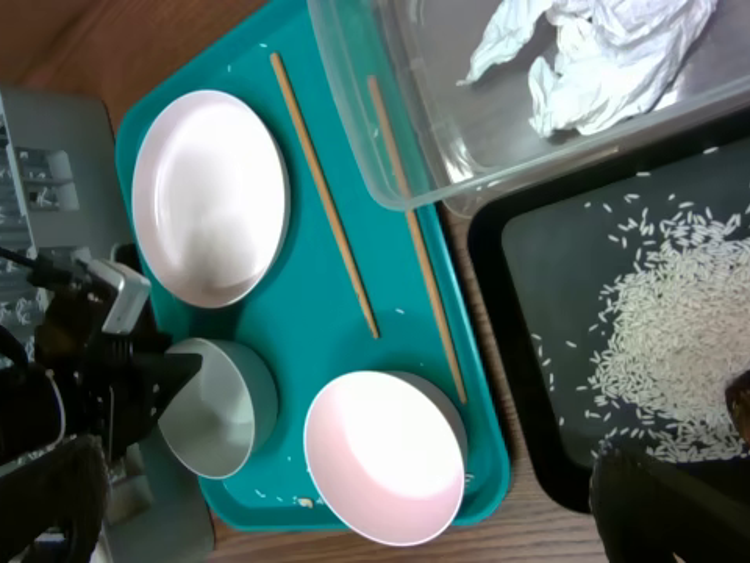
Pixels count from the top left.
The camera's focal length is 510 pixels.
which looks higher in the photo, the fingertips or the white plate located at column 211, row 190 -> the white plate located at column 211, row 190
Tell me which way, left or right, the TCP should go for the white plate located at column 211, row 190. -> left
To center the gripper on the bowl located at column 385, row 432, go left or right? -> right
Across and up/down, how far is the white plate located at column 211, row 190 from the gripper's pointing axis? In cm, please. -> 12.4 cm left / 4.5 cm down
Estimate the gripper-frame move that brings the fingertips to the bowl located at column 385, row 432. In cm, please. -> 2.6 cm right / 18.9 cm down / 22.4 cm forward
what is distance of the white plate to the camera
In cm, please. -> 45.4 cm
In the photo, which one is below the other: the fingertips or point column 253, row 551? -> point column 253, row 551
